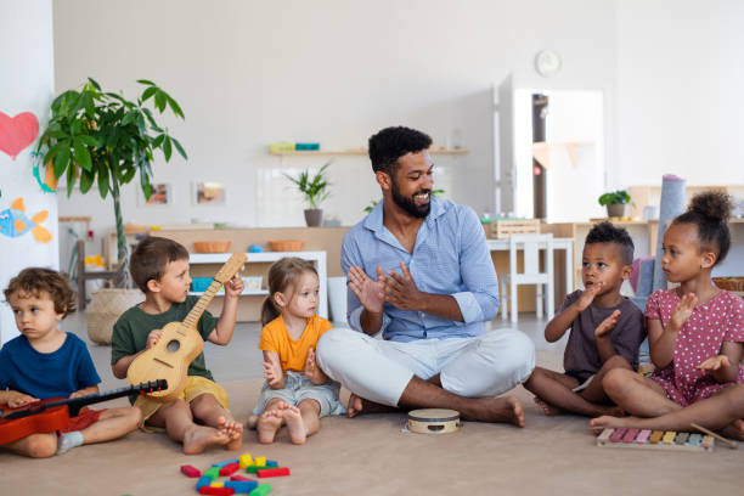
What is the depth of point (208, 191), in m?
8.148
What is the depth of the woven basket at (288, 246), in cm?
564.1
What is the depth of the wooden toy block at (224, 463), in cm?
183.9
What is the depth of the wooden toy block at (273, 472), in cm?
174.8
